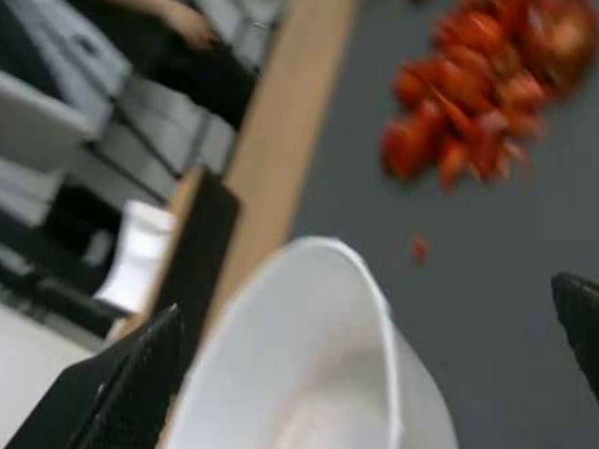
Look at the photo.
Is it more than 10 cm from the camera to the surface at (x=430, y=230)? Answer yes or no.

yes

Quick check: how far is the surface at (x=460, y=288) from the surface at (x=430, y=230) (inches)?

1.8 in

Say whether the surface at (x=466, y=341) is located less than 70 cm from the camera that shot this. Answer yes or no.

yes

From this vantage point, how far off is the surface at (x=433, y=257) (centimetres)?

33.3 cm

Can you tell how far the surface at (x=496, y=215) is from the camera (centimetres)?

30.3 cm

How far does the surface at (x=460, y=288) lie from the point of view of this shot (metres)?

0.308 m

